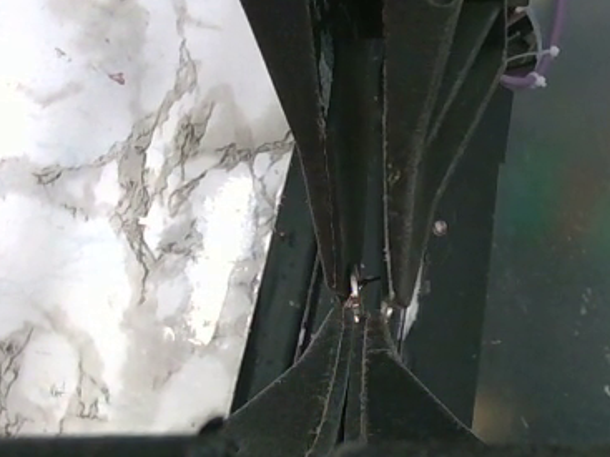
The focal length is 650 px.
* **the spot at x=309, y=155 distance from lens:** 5.9 in
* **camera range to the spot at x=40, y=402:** 12.8 in
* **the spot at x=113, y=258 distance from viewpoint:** 14.0 in
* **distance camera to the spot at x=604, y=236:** 20.1 in
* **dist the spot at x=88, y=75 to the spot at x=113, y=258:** 4.1 in
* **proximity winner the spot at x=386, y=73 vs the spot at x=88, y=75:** The spot at x=386, y=73
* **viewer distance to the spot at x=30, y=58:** 14.3 in
